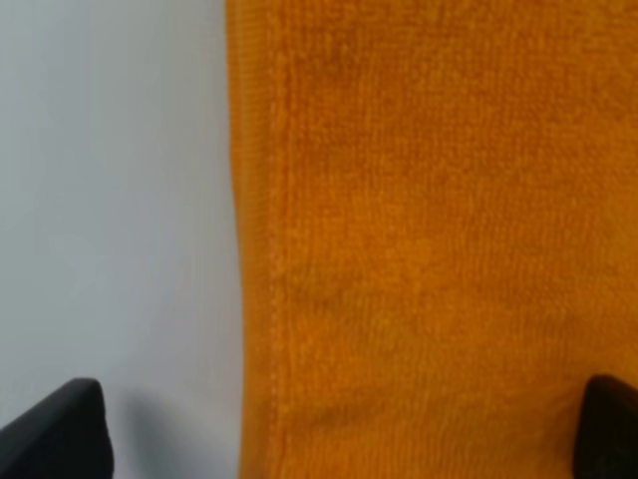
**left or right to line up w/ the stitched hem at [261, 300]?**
Left.

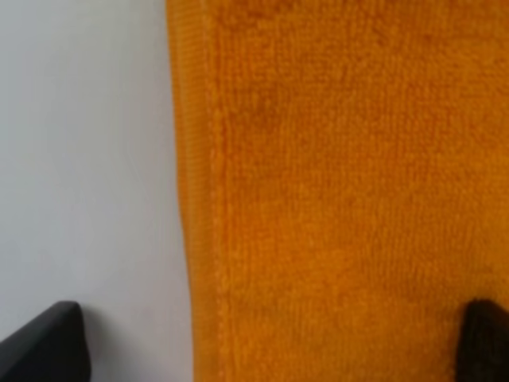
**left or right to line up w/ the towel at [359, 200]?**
Right.

